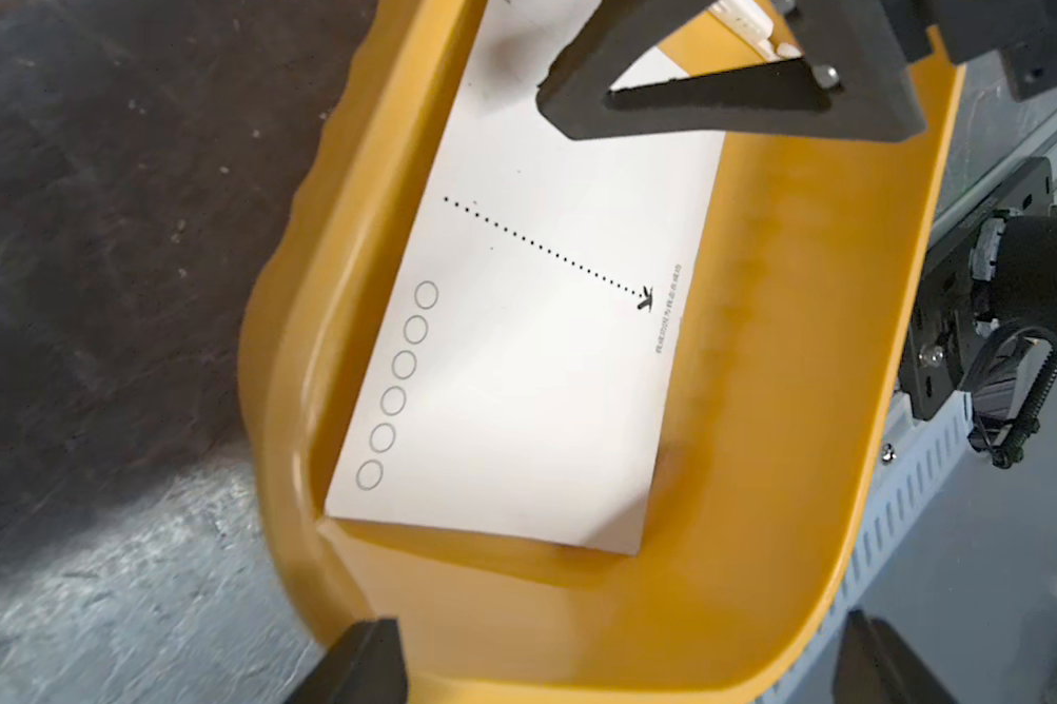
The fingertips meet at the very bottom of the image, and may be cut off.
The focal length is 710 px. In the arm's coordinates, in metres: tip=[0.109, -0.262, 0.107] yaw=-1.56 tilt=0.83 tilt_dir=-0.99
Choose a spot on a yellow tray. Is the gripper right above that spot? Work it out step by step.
Yellow tray: at (543, 629)
Spot straight below the gripper: (360, 490)
Gap right in the image ~ 0.025 m
Gap up in the image ~ -0.025 m
Image right, in the arm's axes = (cos(yaw), sin(yaw)) = (cos(-1.56), sin(-1.56)) = (0.011, -1.000)
Image up, in the arm's axes = (-sin(yaw), cos(yaw)) = (1.000, 0.011)
Move = gap right * image right + gap up * image up = 0.025 * (0.011, -1.000) + (-0.025) * (1.000, 0.011) = (-0.025, -0.025) m
Target = tip + move = (0.109, -0.262) + (-0.025, -0.025) = (0.084, -0.287) m
Length of the move = sqrt((-0.025)**2 + (-0.025)**2) = 0.035 m
Lined up (within 0.02 m)? 0.035 >= 0.02, so no
